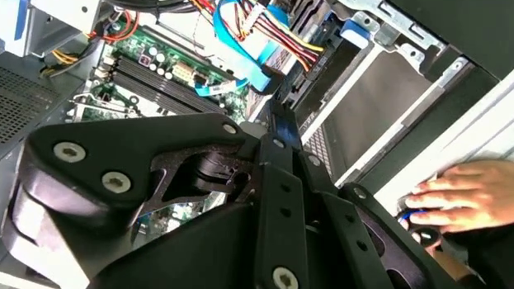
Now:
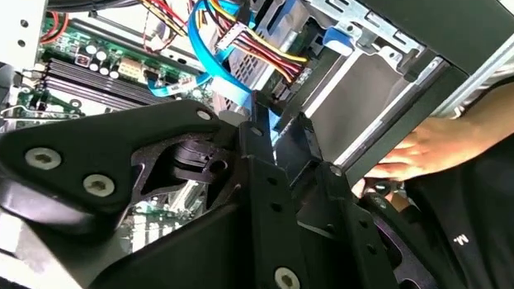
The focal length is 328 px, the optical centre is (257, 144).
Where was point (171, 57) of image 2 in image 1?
[220, 67]
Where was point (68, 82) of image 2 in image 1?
[131, 79]
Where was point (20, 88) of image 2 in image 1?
[93, 81]
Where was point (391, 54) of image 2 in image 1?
[412, 53]
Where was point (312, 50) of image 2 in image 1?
[331, 43]
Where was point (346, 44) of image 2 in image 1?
[362, 35]
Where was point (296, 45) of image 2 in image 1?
[317, 38]
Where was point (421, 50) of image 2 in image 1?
[442, 48]
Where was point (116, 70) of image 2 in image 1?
[171, 72]
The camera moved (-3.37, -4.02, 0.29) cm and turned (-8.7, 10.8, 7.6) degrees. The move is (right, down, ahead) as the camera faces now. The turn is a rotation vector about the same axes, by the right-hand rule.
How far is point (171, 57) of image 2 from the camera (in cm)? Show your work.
Same point in image 1: (220, 67)
Lens distortion: small
Corrected for the turn = (220, 67) rotated by (8.7, -10.8, -7.6) degrees = (137, 18)
Parallax in y = 18 - 57 = -39 px
Pixels from centre = 18 - 144 = -126 px
Depth = (focal length * move down - pixels from centre * move ahead) / parallax = (328 * (-4.02) - (-126) * 0.29) / (-39) = (-1318.56 - (-36.54)) / (-39) = -1282.02 / (-39) = 32.9 cm
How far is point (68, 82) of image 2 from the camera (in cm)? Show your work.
Same point in image 1: (131, 79)
Lens distortion: small
Corrected for the turn = (131, 79) rotated by (8.7, -10.8, -7.6) degrees = (34, 40)
Parallax in y = 40 - 82 = -42 px
Pixels from centre = 40 - 144 = -104 px
Depth = (focal length * move down - pixels from centre * move ahead) / parallax = (328 * (-4.02) - (-104) * 0.29) / (-42) = (-1318.56 - (-30.16)) / (-42) = -1288.4 / (-42) = 30.7 cm
